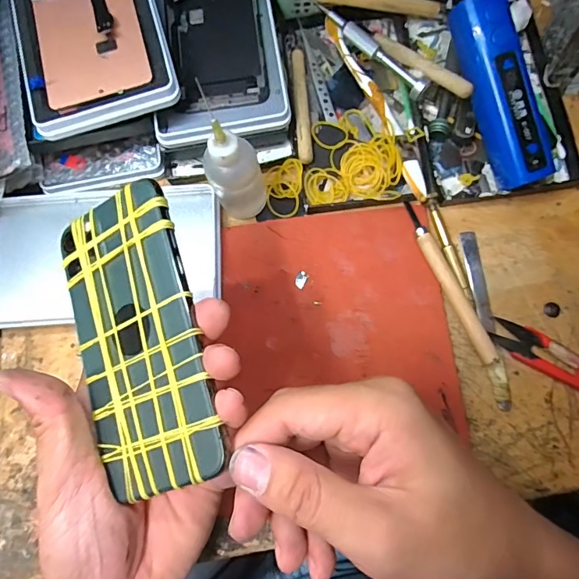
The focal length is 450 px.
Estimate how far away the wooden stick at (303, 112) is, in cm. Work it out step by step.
Edges: (297, 47), (306, 164)
Actual size across the view: about 9.2 cm
Size in the image = sqrt((306 - 297)^2 + (164 - 47)^2) = 117 px
Depth = focal length * actual size / size in the image = 450 * 9.2 / 117 = 35.4 cm
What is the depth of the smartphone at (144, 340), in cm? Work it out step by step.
Edges: (107, 198), (177, 489)
Actual size across the view: about 14.1 cm
Size in the image = sqrt((177 - 107)^2 + (489 - 198)^2) = 299 px
Depth = focal length * actual size / size in the image = 450 * 14.1 / 299 = 21.2 cm
